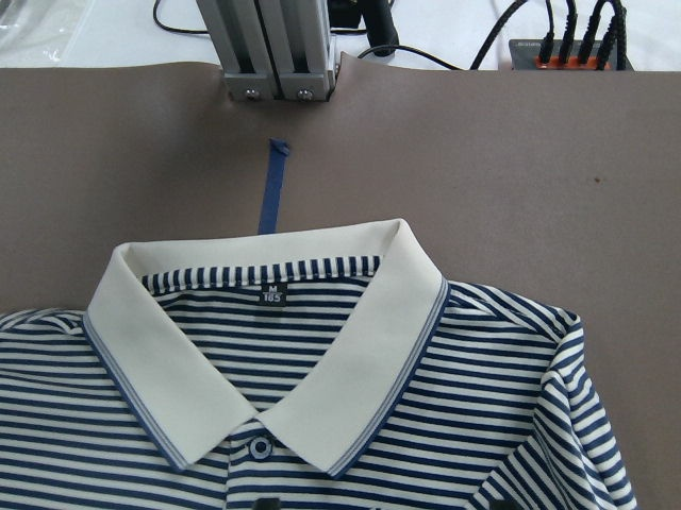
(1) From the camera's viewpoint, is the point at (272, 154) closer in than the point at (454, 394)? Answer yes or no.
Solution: No
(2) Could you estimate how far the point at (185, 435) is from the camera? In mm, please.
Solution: 235 mm
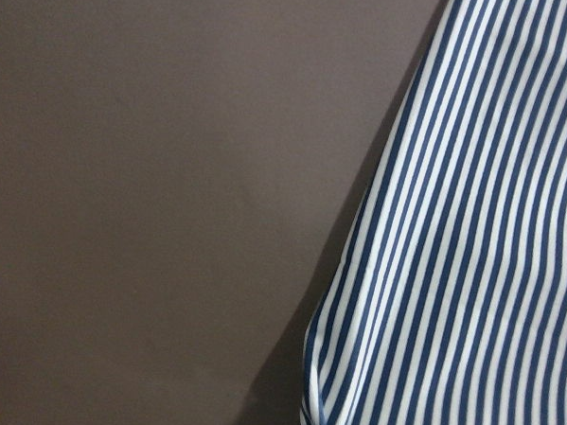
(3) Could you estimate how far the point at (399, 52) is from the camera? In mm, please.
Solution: 185 mm
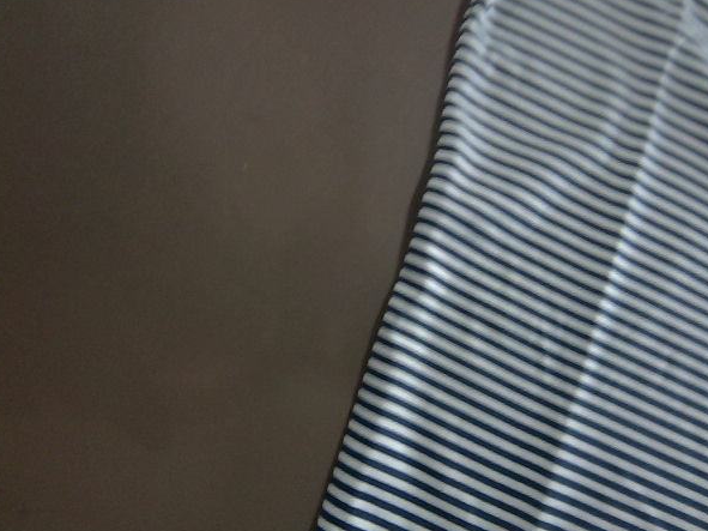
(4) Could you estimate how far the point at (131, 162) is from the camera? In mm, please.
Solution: 206 mm
